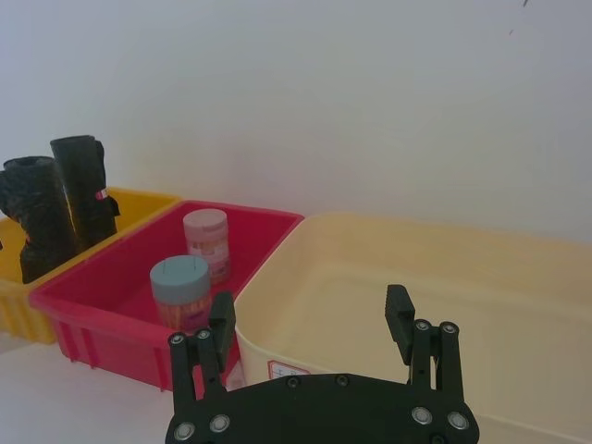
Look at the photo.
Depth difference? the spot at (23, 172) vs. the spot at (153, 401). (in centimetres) 5.0
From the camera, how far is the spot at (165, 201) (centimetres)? 50.4
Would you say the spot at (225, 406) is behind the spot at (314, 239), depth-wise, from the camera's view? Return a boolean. false
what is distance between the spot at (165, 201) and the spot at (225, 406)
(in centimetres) 43.7
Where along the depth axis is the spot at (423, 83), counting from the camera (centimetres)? 41.1
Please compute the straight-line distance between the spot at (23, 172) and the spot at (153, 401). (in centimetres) 24.4
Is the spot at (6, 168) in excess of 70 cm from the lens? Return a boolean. false
